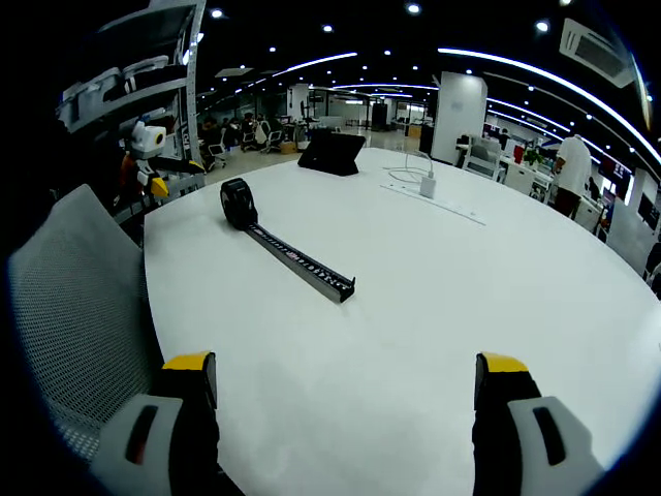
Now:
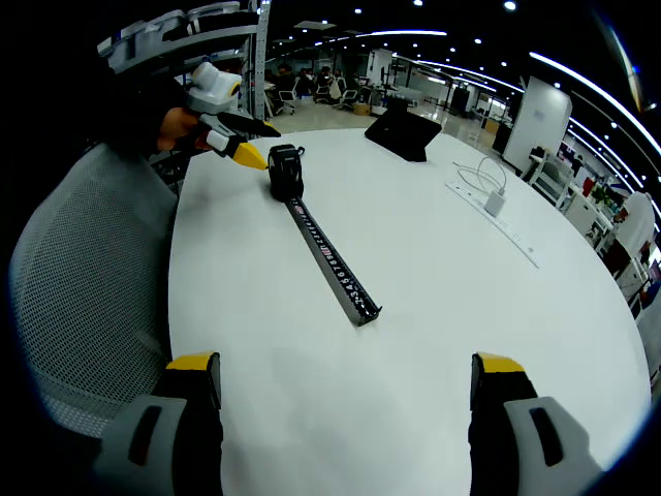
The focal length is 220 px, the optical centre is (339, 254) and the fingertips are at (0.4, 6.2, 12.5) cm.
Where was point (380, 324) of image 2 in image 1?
[358, 296]
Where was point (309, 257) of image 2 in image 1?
[278, 264]
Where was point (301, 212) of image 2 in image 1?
[260, 233]
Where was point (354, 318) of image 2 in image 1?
[334, 296]
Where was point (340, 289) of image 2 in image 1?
[313, 278]
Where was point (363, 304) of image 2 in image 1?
[337, 283]
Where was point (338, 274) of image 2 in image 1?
[308, 268]
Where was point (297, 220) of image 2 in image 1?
[259, 240]
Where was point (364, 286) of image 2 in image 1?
[334, 270]
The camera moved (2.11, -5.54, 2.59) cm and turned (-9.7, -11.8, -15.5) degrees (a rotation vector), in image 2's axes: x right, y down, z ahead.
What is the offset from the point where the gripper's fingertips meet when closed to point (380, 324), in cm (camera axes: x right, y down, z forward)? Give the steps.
Match in image 1: (358, 296)
Lens distortion: small
Without the rotation = (358, 296) rotated by (9.7, 11.8, 15.5) degrees = (397, 269)
Disparity in y = 269 - 324 = -55 px
Pixels from centre = 269 - 254 = 15 px
Depth = (focal length × move down - pixels from centre × move ahead) / disparity = (220 × (-5.54) - 15 × 2.59) / (-55) = (-1218.8 - 38.85) / (-55) = -1257.65 / (-55) = 22.9 cm
Right of the camera ≈ 4.5 cm
Down from the camera ≈ 7.7 cm
From the fingertips = (right, down, depth) - fingertips = (4.5, 7.7, 22.9) - (0.4, 6.2, 12.5) = (4.1, 1.5, 10.4) cm
Between the fingers? no
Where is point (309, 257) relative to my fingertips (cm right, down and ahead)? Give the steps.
Match in image 1: (278, 264)
Lens distortion: small
Without the rotation = (278, 264) rotated by (9.7, 11.8, 15.5) degrees = (328, 217)
Disparity in y = 217 - 257 = -40 px
Pixels from centre = 217 - 254 = -37 px
Depth = (focal length × move down - pixels from centre × move ahead) / disparity = (220 × (-5.54) - (-37) × 2.59) / (-40) = (-1218.8 - (-95.83)) / (-40) = -1122.97 / (-40) = 28.1 cm
Right of the camera = (x - centre x) × depth / focal length = (309 - 339) × 28.1 / 220 = -3.8 cm
Down from the camera = (y - centre y) × depth / focal length = (257 - 254) × 28.1 / 220 = 0.4 cm
From the fingertips = (right, down, depth) - fingertips = (-3.8, 0.4, 28.1) - (0.4, 6.2, 12.5) = (-4.2, -5.8, 15.6) cm
Between the fingers? no
